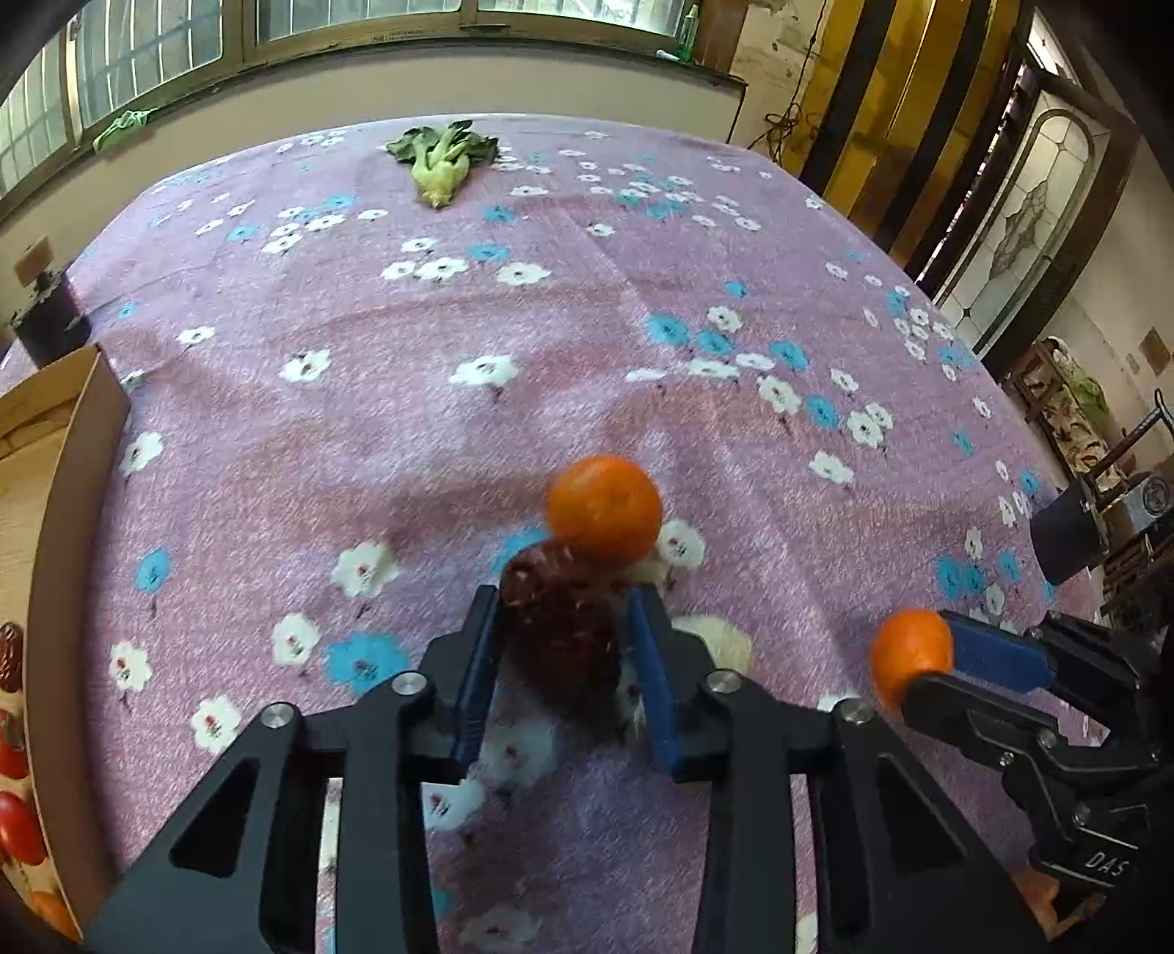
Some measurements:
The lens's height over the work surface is 13 cm.
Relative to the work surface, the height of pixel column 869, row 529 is 0 cm.
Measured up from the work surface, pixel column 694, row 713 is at 5 cm.
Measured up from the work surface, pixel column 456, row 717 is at 4 cm.
